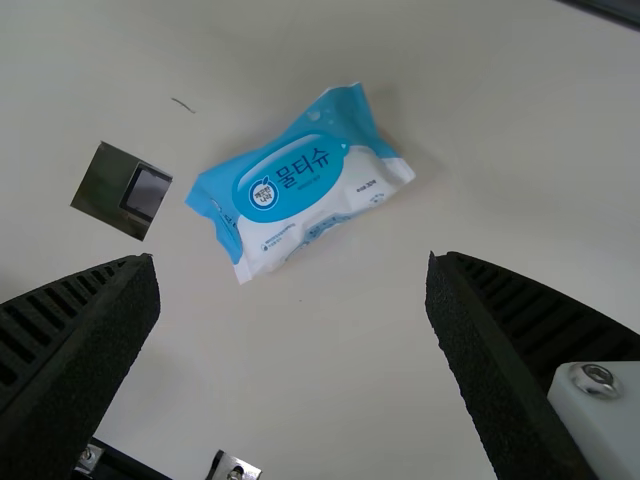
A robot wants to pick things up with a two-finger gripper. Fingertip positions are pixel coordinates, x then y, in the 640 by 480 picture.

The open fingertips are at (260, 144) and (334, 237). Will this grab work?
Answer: Yes

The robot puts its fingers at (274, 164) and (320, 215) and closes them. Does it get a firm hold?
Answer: No

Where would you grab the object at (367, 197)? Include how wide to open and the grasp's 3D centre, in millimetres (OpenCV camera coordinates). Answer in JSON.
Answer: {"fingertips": [[268, 139], [336, 240]], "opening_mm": 90, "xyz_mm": [-14, -36, 286]}

